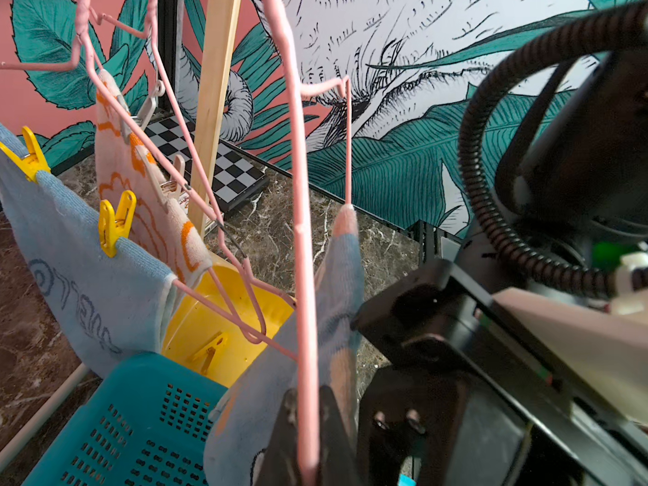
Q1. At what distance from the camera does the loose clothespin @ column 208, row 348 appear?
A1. roughly 43.2 cm

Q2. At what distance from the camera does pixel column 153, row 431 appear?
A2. roughly 35.7 cm

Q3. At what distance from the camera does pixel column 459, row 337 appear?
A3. roughly 9.8 cm

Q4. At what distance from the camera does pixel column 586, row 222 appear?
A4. roughly 13.0 cm

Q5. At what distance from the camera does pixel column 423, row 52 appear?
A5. roughly 60.0 cm

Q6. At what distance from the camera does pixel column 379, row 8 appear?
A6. roughly 57.4 cm

